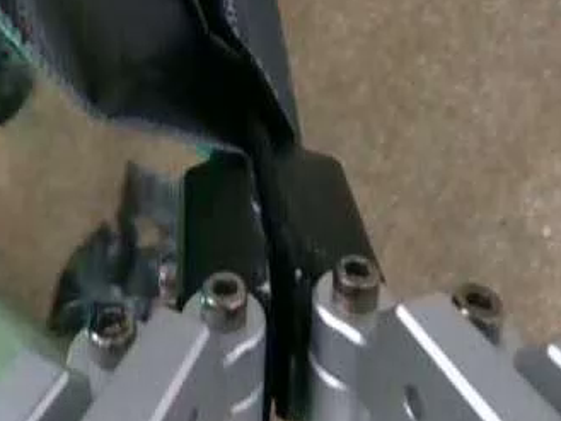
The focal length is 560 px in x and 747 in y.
The estimated depth of the surface at (372, 60) from the camera is 36 centimetres.
The estimated depth of the surface at (132, 82) from the camera is 11 centimetres.
The estimated depth of the surface at (48, 152) from the camera is 35 centimetres.
The estimated depth of the surface at (152, 94) from the camera is 11 centimetres.
The estimated depth of the surface at (404, 155) from the camera is 36 centimetres.
The estimated depth of the surface at (311, 74) from the camera is 36 centimetres.
Relative to the camera, the surface at (374, 50) sits at a depth of 36 centimetres.
The vector from the surface at (152, 94) to the surface at (372, 60) has a length of 27 centimetres.
